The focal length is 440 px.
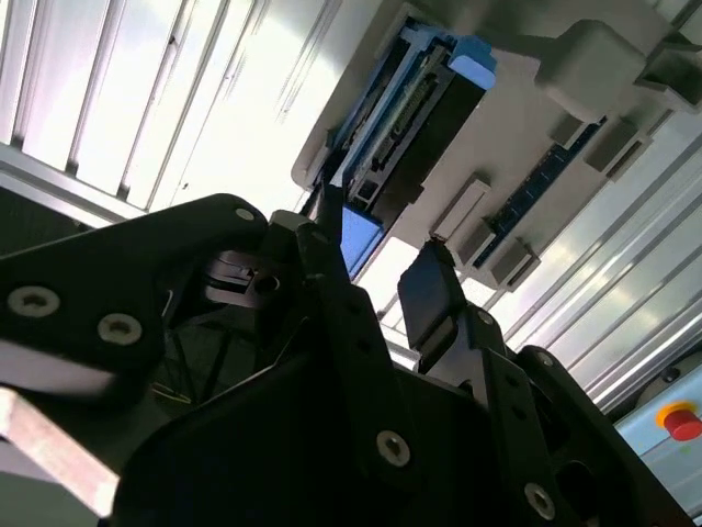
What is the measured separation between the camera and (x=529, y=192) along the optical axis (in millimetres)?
318

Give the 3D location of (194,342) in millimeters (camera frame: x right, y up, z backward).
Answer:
(-488, -255, -1376)

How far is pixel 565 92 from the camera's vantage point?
0.166 meters

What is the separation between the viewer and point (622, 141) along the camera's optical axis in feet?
0.972

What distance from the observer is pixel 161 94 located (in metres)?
0.306

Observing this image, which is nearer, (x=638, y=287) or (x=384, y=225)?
(x=384, y=225)

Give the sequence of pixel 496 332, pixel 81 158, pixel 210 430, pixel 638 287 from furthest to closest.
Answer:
pixel 638 287 > pixel 81 158 > pixel 496 332 > pixel 210 430

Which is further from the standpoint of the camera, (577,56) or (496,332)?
(577,56)

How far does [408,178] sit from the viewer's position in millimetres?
173

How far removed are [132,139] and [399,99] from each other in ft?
0.767

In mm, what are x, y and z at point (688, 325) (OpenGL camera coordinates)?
(324, -61, -410)

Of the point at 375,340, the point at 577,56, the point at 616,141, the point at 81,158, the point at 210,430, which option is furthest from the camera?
the point at 81,158

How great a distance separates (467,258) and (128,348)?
0.997 ft

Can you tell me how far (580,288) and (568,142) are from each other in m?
0.155

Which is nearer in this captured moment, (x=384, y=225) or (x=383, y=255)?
(x=384, y=225)

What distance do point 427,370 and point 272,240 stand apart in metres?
0.056

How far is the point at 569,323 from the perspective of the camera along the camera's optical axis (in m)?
0.409

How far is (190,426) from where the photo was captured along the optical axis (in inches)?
2.44

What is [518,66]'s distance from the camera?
0.701ft

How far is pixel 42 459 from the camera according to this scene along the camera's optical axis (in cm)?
6.2

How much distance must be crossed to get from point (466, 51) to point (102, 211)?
31.8 cm

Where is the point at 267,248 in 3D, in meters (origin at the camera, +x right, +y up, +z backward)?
(-0.020, 0.003, -0.108)

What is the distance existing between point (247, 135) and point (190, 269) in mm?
252
